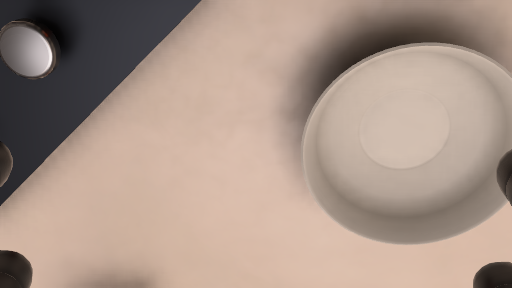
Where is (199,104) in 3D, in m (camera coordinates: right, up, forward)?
(-0.049, 0.034, 0.403)

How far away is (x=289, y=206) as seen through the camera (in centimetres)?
44.1

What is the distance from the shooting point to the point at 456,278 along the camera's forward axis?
45.9 cm

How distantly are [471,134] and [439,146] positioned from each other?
2.7 cm

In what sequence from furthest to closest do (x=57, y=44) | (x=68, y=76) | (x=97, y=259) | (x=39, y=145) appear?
(x=97, y=259) → (x=39, y=145) → (x=68, y=76) → (x=57, y=44)

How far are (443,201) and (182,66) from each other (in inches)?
9.80

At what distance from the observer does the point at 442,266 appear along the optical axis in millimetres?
454

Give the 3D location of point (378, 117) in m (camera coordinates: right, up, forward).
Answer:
(0.101, 0.022, 0.385)

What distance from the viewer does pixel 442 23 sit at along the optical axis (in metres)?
0.353

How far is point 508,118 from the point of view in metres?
0.350

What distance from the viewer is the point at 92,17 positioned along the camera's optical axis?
1.155 feet

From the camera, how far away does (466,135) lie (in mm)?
379

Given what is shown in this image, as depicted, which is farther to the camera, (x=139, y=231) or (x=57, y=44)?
(x=139, y=231)

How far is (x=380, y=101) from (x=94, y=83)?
23.2 centimetres

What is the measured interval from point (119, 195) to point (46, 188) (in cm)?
7.4

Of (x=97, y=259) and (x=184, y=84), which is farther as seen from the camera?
(x=97, y=259)

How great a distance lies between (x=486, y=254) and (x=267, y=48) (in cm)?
28.6

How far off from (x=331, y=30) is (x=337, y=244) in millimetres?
209

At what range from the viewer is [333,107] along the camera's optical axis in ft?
1.223

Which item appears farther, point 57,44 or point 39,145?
point 39,145

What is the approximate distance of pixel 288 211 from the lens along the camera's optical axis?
0.444 m

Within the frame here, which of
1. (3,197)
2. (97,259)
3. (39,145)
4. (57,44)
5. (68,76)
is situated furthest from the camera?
(97,259)

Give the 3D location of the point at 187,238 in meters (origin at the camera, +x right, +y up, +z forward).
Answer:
(-0.069, -0.096, 0.471)
